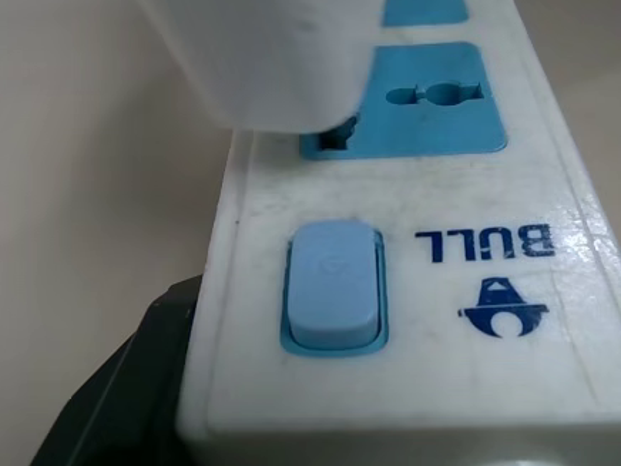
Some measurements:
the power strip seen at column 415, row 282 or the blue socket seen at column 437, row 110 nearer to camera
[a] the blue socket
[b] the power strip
[b] the power strip
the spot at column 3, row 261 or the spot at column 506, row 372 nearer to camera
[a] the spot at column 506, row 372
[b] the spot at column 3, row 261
[a] the spot at column 506, row 372
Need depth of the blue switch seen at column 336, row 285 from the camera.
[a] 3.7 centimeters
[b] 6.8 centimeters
[b] 6.8 centimeters
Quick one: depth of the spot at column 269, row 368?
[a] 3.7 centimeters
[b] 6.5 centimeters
[b] 6.5 centimeters
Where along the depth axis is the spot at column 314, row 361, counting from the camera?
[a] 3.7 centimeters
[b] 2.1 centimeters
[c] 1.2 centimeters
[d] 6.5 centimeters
[d] 6.5 centimeters
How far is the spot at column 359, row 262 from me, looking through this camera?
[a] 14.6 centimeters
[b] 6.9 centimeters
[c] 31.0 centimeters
[b] 6.9 centimeters
